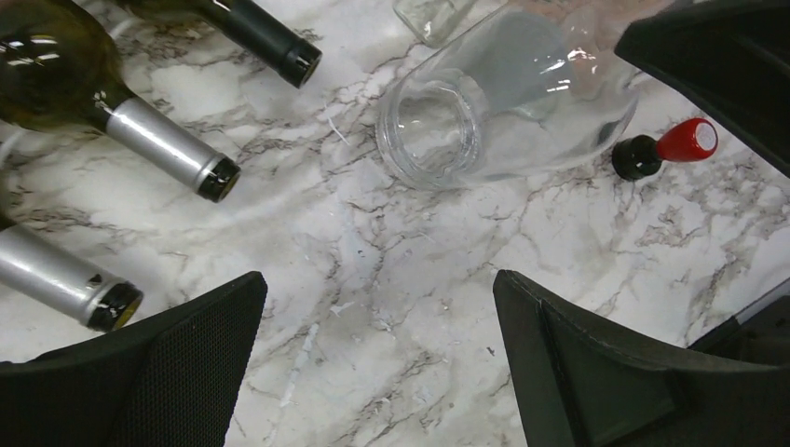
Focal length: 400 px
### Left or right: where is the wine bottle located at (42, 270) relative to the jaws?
left

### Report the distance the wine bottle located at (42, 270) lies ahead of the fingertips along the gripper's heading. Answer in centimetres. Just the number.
3

